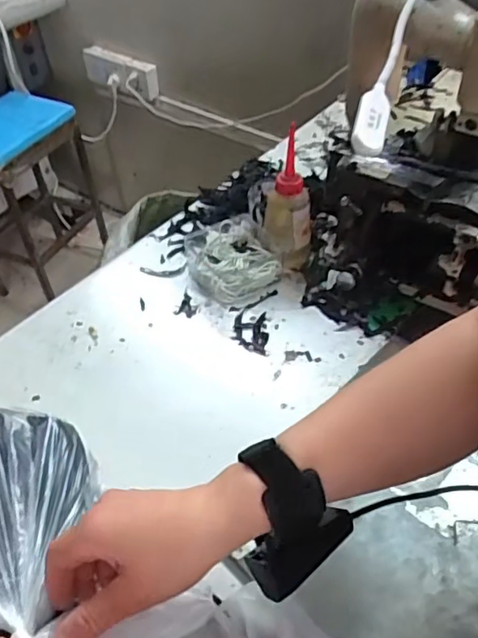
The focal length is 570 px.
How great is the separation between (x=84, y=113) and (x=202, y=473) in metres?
1.51

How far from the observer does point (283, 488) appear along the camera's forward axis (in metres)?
0.32

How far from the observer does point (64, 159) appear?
1.92 metres

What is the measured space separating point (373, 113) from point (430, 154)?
0.659 feet

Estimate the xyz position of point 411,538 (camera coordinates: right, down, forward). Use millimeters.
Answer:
(153, 195, 489)

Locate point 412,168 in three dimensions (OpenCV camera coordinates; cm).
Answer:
(20.3, -17.5, 66.3)

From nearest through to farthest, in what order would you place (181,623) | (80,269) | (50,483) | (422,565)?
1. (181,623)
2. (50,483)
3. (422,565)
4. (80,269)

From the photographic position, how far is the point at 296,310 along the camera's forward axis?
2.291ft

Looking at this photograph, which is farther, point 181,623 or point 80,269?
point 80,269

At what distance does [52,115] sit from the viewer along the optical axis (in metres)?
1.52

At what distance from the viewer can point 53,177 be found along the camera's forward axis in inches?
77.43

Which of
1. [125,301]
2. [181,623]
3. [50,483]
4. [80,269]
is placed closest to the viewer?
[181,623]

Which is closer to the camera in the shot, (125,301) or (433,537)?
(433,537)

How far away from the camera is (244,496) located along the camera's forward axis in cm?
32.0

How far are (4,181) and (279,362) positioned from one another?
3.515 feet

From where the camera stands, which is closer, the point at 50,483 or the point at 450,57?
the point at 50,483

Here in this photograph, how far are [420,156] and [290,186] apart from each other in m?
0.15

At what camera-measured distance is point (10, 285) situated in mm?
1812

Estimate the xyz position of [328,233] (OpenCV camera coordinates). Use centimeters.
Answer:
(12.3, -11.5, 77.7)

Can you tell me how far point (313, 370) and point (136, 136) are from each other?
1375mm

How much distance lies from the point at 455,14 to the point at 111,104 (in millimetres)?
1263

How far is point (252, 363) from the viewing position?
25.32 inches

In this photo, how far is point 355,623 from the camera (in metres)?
0.44
